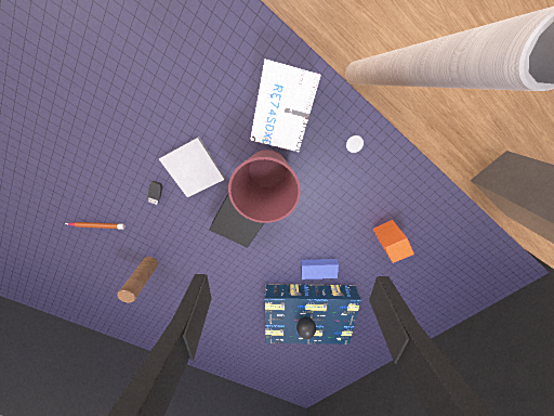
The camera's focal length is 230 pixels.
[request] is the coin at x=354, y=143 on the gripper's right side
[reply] Yes.
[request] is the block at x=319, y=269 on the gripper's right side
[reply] Yes.
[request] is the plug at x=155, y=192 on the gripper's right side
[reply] No.
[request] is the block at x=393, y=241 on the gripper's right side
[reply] Yes.
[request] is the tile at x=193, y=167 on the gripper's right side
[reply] No.
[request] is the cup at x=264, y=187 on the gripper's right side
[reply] No.
